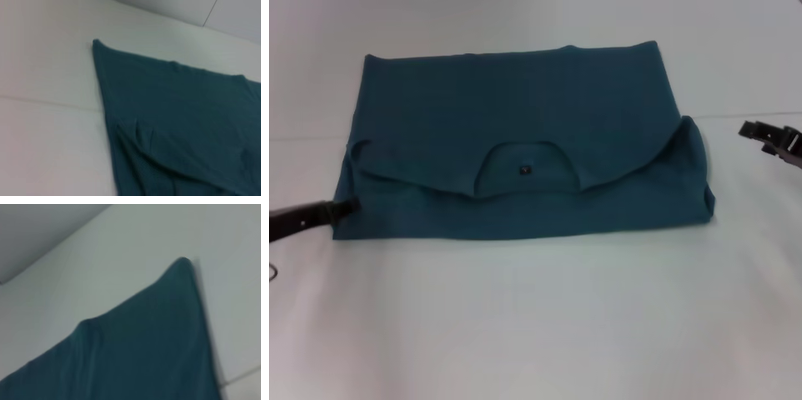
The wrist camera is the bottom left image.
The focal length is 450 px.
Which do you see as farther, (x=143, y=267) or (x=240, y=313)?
(x=143, y=267)

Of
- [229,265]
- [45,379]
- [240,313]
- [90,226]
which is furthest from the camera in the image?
[90,226]

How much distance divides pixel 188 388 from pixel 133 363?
89 mm

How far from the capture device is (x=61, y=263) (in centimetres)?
83.5

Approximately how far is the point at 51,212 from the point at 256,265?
0.554 meters

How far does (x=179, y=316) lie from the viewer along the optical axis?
478 mm

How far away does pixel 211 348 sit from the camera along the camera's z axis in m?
0.414

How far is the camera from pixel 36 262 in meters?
0.952

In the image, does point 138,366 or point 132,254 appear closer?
point 138,366

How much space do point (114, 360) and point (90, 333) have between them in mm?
83

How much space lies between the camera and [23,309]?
79.5cm

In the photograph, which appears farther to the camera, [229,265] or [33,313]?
[33,313]

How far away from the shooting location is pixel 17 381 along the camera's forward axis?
0.613 m

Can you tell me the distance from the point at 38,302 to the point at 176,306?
0.351 m

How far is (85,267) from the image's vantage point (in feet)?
2.442

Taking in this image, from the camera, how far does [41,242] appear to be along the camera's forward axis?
946mm

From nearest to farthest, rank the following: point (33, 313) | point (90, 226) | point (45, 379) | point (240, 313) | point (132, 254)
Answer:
point (240, 313), point (45, 379), point (132, 254), point (33, 313), point (90, 226)

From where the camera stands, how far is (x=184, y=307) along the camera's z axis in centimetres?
48.2

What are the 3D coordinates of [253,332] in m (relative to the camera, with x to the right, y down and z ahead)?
(0.104, 0.025, 0.394)

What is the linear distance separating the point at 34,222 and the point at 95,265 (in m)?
0.263

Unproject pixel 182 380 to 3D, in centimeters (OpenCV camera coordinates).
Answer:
(4.6, 6.9, 40.7)

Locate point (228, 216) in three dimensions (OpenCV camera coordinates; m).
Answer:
(0.118, -0.103, 0.555)

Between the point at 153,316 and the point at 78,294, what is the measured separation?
0.209m
